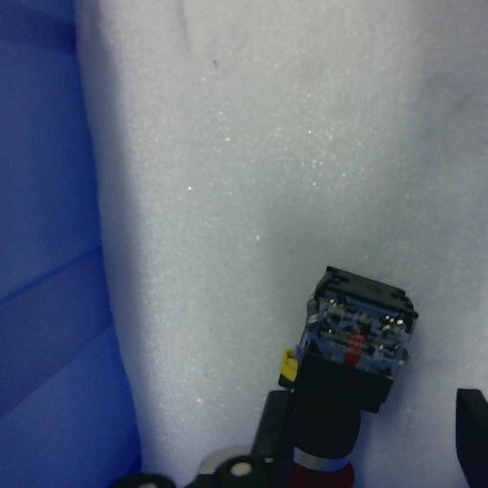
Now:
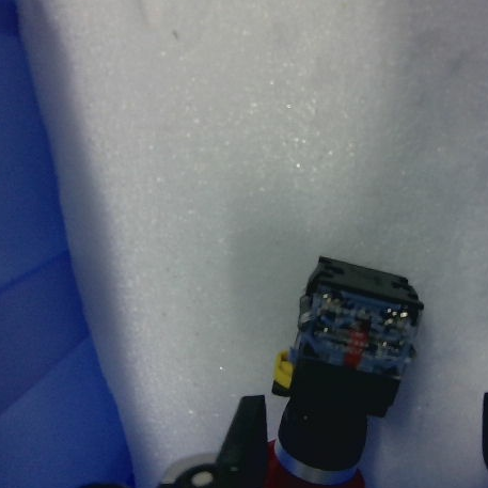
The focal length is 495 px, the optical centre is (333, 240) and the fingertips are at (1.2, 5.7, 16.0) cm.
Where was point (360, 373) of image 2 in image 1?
[358, 372]
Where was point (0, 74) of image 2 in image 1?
[57, 88]
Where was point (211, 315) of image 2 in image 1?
[226, 313]
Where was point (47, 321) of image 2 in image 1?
[77, 310]
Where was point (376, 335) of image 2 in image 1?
[374, 339]
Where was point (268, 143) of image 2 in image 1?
[289, 163]
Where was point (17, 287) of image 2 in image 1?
[52, 279]
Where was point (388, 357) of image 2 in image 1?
[383, 358]
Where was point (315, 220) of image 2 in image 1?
[326, 233]
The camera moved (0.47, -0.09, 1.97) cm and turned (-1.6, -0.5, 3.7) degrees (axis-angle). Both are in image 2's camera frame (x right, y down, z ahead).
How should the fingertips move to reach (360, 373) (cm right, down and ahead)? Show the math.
Match in image 1: (358, 372)
Lens distortion: small
Without the rotation = (358, 372) rotated by (1.6, 0.5, -3.7) degrees = (370, 355)
Parallax in y = 355 - 373 = -18 px
Pixels from centre = 355 - 240 = 115 px
Depth = (focal length * move down - pixels from centre * move ahead) / parallax = (495 * (-0.09) - 115 * 1.97) / (-18) = (-44.55 - 226.55) / (-18) = -271.1 / (-18) = 15.1 cm
Right of the camera = (x - centre x) * depth / focal length = (360 - 333) * 15.1 / 495 = 0.8 cm
Down from the camera = (y - centre y) * depth / focal length = (373 - 240) * 15.1 / 495 = 4.1 cm
From the fingertips = (right, down, depth) - fingertips = (0.8, 4.1, 15.1) - (1.2, 5.7, 16.0) = (-0.4, -1.6, -0.9) cm
Between the fingers? maybe
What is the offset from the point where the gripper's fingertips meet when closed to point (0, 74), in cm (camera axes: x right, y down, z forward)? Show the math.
Match in image 1: (57, 88)
Lens distortion: small
Without the rotation = (57, 88) rotated by (1.6, 0.5, -3.7) degrees = (51, 92)
Parallax in x = 51 - 0 = 51 px
Pixels from centre = 51 - 333 = -282 px
Depth = (focal length * move right - pixels from centre * move ahead) / parallax = (495 * 0.47 - (-282) * 1.97) / 51 = (232.65 - (-555.54)) / 51 = 788.19 / 51 = 15.5 cm
Right of the camera = (x - centre x) * depth / focal length = (0 - 333) * 15.5 / 495 = -10.4 cm
Down from the camera = (y - centre y) * depth / focal length = (74 - 240) * 15.5 / 495 = -5.2 cm
From the fingertips = (right, down, depth) - fingertips = (-10.4, -5.2, 15.5) - (1.2, 5.7, 16.0) = (-11.6, -10.9, -0.5) cm
Between the fingers? no
